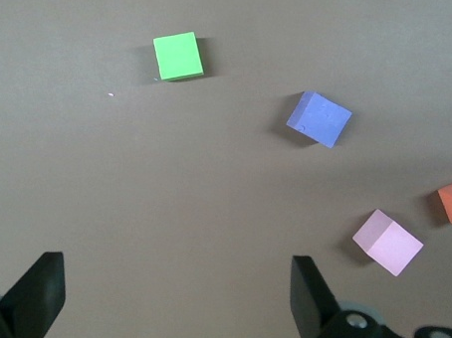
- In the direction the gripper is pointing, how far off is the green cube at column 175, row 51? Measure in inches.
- 15.6 inches forward.
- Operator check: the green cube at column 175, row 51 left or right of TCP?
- Easy: left.
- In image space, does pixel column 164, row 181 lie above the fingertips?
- Yes.
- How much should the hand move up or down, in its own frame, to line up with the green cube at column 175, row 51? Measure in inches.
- It's 5.5 inches up in the gripper's frame.
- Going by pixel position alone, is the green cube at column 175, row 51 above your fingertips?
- Yes.
